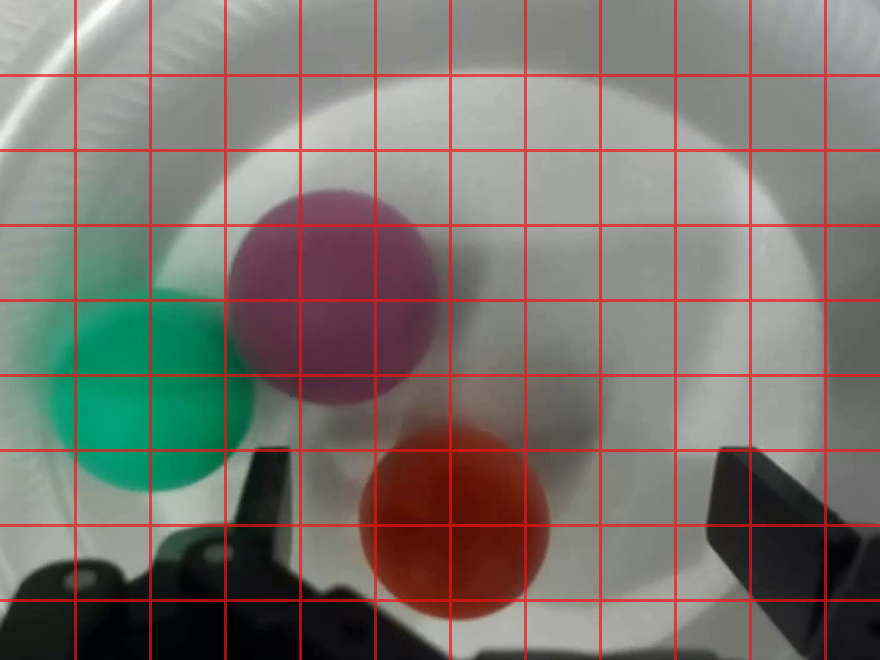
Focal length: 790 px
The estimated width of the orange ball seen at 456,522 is 1.7 inches.
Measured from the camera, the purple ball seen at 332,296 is 5.5 inches away.
